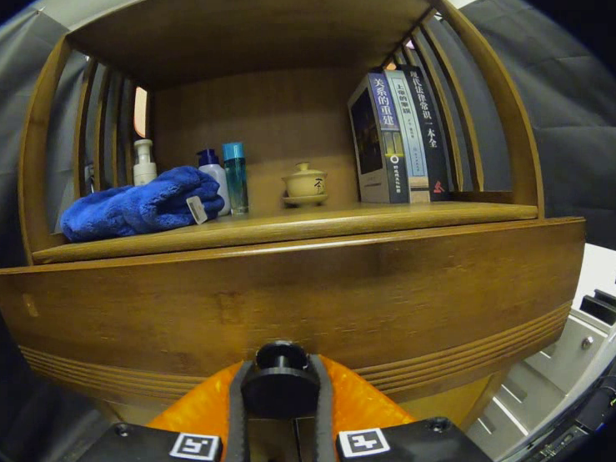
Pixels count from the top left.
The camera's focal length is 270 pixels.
What's the length of the vector from the point at (468, 115) to the point at (327, 247), in m? Round it. Reply in plain English. Answer: Just about 0.34 m.
At what distance from the camera does the point at (164, 336) appear, in m? Round it. Reply in plain English. Answer: The depth is 0.15 m.
How far away does the point at (182, 67) sit from the point where this was shot, in m? Round it. Reply in plain English. Answer: 0.44 m.
Is it the point at (332, 324) or the point at (468, 115) that's closer to the camera? Reply in plain English. Answer: Should be the point at (332, 324).
distance the point at (182, 67) and the point at (453, 338)
Answer in m. Round it. Reply in plain English. Answer: About 0.68 m, straight-line.
Distance of the point at (327, 247) from the lens, in m? Round it. Reply in plain English. Answer: The camera is 0.16 m from the point at (327, 247).
